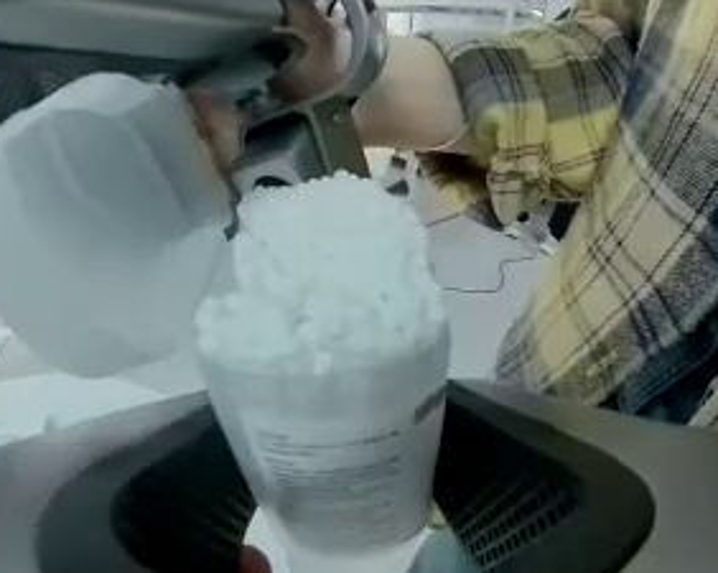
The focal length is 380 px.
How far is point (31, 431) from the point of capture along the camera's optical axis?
35.0 cm

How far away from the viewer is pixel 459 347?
158.9 centimetres

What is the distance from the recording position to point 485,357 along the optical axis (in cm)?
156.1

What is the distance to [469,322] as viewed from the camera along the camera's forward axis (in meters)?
1.723

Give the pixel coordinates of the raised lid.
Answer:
(85, 217)

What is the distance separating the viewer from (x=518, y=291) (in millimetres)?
1950

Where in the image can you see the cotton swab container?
(327, 388)

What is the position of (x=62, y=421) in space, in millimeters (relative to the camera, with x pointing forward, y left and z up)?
(379, 334, -172)

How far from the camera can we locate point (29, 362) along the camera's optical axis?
3.789 feet

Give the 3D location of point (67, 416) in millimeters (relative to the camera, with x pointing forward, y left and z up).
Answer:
(388, 334, -168)

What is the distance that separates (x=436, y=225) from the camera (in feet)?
8.182

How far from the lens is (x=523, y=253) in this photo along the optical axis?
7.538 feet
